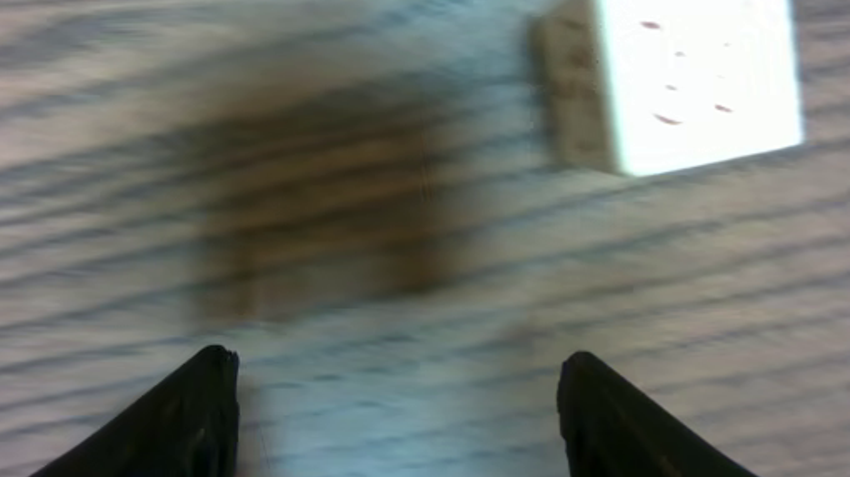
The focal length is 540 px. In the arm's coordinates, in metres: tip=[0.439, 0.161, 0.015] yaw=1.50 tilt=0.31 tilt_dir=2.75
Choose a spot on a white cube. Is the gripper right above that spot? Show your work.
White cube: at (665, 39)
Where the gripper would land: (405, 330)
Error right in the picture ≈ 0.035 m
Error up in the picture ≈ 0.058 m
Picture right, in the arm's axes = (cos(yaw), sin(yaw)) = (cos(1.50), sin(1.50)) = (0.071, 0.997)
Picture up, in the arm's axes = (-sin(yaw), cos(yaw)) = (-0.997, 0.071)
Move = error right × picture right + error up × picture up = 0.035 × (0.071, 0.997) + 0.058 × (-0.997, 0.071) = (-0.055, 0.039) m
New position = tip + move = (0.439, 0.161) + (-0.055, 0.039) = (0.384, 0.200) m
Length of the move = √((-0.055)² + 0.039²) = 0.067 m
Lined up (within 0.02 m)? 0.067 ≥ 0.02, so no
